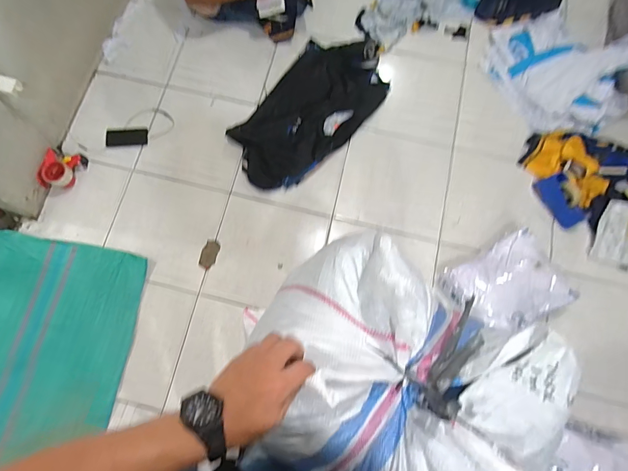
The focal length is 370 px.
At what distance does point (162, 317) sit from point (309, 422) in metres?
0.987

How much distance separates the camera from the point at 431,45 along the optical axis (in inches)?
66.35

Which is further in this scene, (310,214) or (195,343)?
(310,214)

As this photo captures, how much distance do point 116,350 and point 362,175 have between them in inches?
44.05

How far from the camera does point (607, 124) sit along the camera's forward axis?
1.663m

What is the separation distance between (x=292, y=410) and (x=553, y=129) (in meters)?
1.595

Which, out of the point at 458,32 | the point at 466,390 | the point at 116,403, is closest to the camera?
the point at 466,390

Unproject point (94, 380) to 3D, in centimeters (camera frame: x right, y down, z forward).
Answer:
(-75.4, 49.6, 120.9)

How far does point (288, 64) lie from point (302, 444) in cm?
149.2

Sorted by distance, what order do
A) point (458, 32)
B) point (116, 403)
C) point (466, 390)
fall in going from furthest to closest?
point (458, 32)
point (116, 403)
point (466, 390)

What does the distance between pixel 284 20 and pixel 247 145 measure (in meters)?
0.548

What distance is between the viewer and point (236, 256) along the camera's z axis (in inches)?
53.61

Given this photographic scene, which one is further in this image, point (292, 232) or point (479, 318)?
point (292, 232)

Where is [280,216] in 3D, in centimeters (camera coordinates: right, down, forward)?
(-13.5, -7.2, 142.8)

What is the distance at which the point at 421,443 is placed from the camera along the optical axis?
0.471m

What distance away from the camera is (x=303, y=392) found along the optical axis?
1.504 ft

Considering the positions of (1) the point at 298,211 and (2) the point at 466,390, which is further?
(1) the point at 298,211

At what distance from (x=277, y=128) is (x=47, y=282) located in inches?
41.07

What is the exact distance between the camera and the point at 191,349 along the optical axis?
1278 mm

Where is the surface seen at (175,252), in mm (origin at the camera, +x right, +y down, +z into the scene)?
(-525, 64, 1362)

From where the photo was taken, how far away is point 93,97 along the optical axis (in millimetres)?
1460

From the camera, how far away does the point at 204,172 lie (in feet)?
4.759

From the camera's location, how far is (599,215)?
149.1 cm
